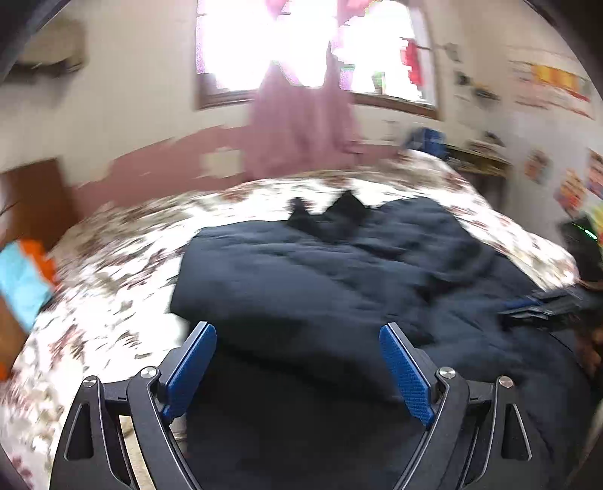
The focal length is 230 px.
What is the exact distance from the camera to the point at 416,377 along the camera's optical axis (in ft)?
0.23

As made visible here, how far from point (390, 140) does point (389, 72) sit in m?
0.56

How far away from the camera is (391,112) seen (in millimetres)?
1229

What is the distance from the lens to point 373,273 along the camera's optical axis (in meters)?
0.28

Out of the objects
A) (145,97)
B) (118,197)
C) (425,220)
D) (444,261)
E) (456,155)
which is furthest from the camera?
(456,155)

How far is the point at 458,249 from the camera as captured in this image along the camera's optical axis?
0.33 meters

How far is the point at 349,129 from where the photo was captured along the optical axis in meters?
1.15

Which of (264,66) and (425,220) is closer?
(425,220)

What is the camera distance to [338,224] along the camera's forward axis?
0.50 meters

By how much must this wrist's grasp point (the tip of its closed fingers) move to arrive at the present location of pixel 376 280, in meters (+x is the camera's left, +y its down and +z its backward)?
(-0.096, -0.013, -0.140)

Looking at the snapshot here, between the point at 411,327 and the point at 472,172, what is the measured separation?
64.64 inches

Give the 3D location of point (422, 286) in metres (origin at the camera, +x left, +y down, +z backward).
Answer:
(-0.158, 0.029, -0.264)

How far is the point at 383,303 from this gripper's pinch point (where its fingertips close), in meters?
0.15

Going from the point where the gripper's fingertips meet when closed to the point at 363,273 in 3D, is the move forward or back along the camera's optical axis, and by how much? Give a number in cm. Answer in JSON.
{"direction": "forward", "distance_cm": 15.0}

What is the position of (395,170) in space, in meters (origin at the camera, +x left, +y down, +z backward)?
(-0.563, -0.534, -1.188)

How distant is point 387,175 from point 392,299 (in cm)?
116.3

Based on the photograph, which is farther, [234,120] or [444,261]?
[234,120]

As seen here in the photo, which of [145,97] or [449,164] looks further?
[449,164]

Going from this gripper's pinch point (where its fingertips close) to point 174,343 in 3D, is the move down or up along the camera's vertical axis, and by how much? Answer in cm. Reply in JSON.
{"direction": "down", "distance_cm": 4.9}

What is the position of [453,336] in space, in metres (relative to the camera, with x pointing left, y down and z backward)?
(-0.181, 0.085, -0.216)

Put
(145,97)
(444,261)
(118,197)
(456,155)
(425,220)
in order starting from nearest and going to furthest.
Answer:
(444,261) < (425,220) < (145,97) < (118,197) < (456,155)

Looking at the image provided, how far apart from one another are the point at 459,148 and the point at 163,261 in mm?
1681

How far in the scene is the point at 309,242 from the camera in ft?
1.39

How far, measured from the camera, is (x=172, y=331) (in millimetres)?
225

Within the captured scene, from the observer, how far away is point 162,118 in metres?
0.88

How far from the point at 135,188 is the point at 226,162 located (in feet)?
1.76

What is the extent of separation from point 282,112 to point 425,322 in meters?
1.17
